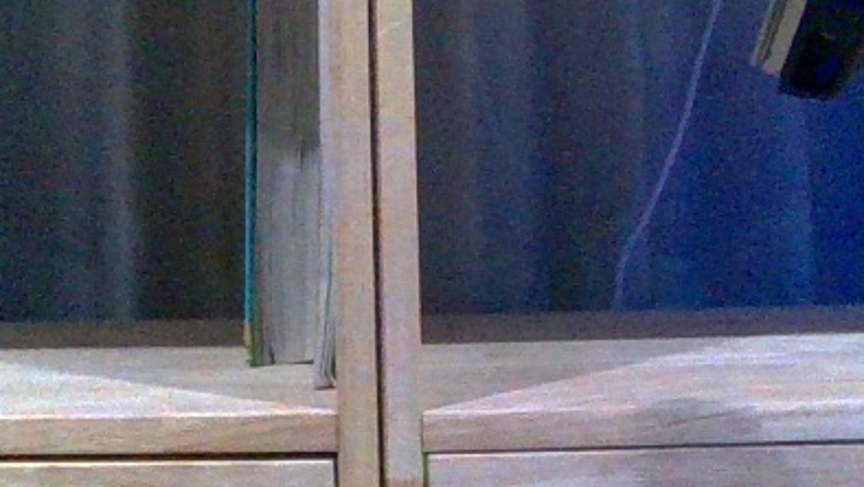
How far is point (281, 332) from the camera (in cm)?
49.7
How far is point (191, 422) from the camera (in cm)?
38.6
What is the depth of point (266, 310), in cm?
49.3
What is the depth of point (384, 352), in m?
0.393
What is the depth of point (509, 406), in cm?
39.2
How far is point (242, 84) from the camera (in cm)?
49.9
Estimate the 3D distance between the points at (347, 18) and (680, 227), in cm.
50.9
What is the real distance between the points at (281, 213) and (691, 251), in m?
0.444
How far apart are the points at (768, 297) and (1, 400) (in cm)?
64.4
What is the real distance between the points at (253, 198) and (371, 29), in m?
0.143
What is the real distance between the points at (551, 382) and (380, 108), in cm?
16.7
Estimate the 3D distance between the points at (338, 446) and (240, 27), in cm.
24.7
